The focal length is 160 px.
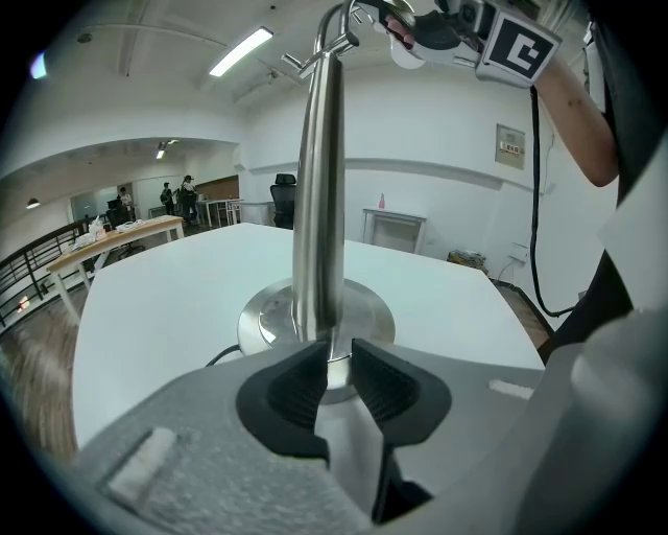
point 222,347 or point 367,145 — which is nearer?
point 222,347

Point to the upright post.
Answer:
(315, 187)

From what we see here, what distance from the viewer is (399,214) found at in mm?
1736

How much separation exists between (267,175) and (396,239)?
305.2 centimetres

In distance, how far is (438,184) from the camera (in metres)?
1.818

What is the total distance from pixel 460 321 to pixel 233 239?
58.2cm

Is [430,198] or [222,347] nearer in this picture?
[222,347]

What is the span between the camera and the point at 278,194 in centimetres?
224.8

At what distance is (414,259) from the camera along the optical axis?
1.174 ft

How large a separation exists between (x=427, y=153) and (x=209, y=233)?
2514 millimetres

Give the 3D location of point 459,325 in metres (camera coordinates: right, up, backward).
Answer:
(0.169, -0.085, -0.174)

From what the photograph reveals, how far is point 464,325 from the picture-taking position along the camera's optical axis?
17.3cm

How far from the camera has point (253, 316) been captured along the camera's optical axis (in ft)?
0.434

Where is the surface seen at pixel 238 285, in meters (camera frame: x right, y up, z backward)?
(-0.159, -0.037, -0.232)

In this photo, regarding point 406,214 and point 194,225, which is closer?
point 406,214

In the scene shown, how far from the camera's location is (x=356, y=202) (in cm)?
249.2

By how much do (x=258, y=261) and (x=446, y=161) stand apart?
2494 mm

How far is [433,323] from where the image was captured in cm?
18.1
